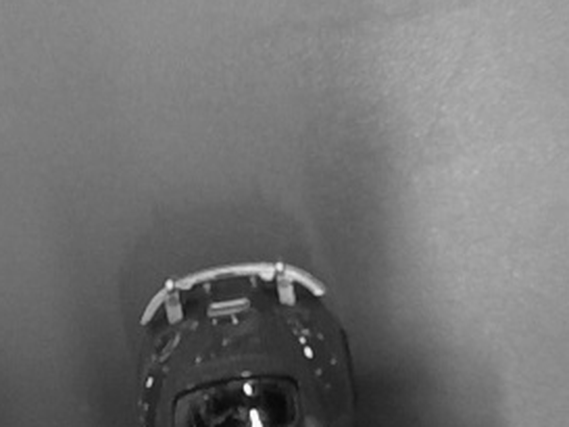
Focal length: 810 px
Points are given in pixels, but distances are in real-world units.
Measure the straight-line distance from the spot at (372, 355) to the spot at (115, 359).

about 59 millimeters

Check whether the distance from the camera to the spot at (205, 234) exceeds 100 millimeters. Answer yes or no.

yes

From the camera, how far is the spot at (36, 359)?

about 184 millimeters

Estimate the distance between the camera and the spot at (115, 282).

about 183 millimeters

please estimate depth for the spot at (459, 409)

about 184 millimeters

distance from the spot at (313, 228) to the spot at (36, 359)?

about 70 millimeters

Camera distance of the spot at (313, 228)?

about 181 millimeters

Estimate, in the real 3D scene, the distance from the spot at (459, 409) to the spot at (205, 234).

about 70 millimeters

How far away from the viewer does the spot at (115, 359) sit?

about 184 millimeters

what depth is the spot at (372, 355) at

about 183 millimeters

